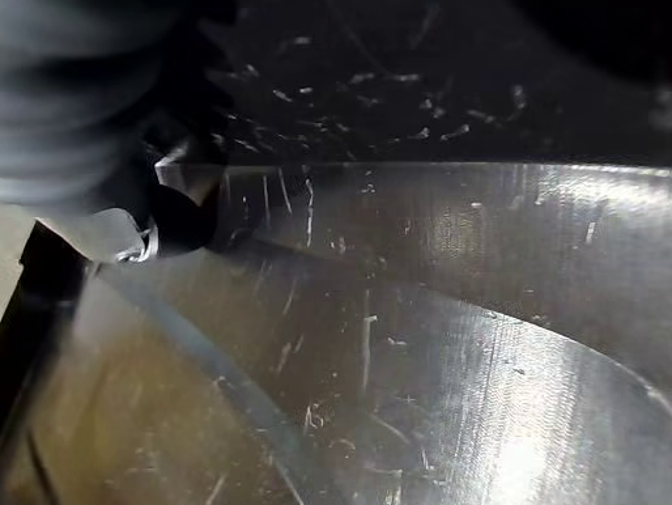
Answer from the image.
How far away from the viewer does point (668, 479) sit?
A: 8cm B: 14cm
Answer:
A
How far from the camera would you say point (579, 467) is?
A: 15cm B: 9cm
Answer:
B
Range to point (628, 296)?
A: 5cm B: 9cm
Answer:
B
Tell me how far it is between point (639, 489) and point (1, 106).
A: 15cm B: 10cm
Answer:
A
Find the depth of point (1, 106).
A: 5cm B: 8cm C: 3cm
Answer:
B
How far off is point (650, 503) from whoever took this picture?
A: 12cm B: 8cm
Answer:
B
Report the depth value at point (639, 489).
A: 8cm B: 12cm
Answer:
A
